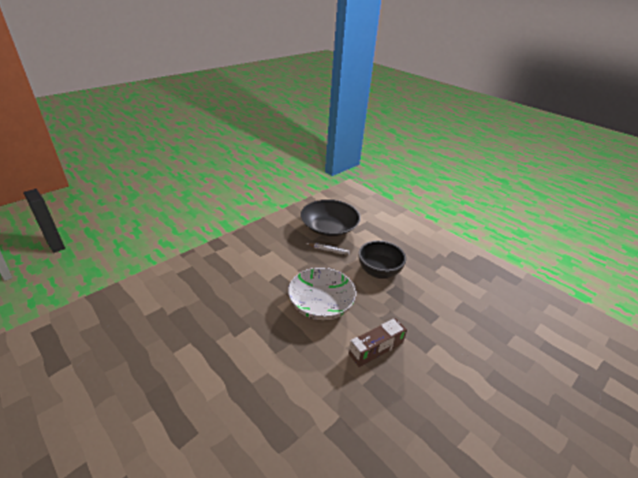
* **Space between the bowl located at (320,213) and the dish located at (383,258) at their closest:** 5 cm
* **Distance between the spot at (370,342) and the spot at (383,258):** 23 cm
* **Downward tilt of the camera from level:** 38 degrees
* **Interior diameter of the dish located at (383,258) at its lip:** 8 cm
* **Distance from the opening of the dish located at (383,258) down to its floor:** 3 cm
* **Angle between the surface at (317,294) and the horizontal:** 0 degrees
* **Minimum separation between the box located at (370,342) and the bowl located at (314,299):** 5 cm
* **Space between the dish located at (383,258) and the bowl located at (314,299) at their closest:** 5 cm
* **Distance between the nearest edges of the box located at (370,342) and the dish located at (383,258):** 11 cm
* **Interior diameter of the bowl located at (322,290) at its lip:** 11 cm
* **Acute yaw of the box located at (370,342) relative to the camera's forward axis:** 55 degrees
